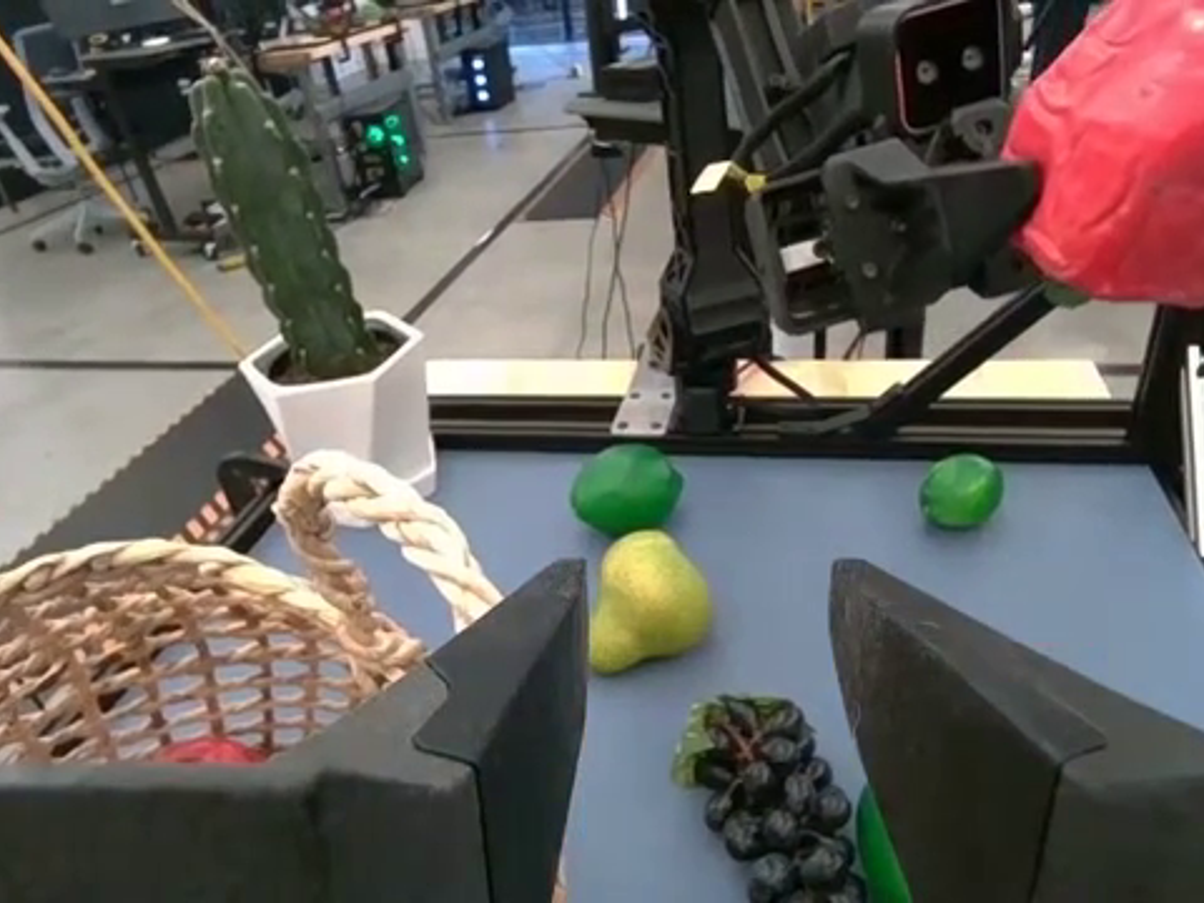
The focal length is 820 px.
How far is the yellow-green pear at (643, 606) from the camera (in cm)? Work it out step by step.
Physical size ~ 7.7 cm
Endpoints: (624, 538), (658, 656)
Apparent size = sqrt((658 - 624)**2 + (656 - 538)**2) = 123 px
Distance = focal length * physical size / apparent size = 820 * 7.7 / 123 = 51.3 cm
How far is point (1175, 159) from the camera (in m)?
0.187
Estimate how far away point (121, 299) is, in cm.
373.4
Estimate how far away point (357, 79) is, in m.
4.908
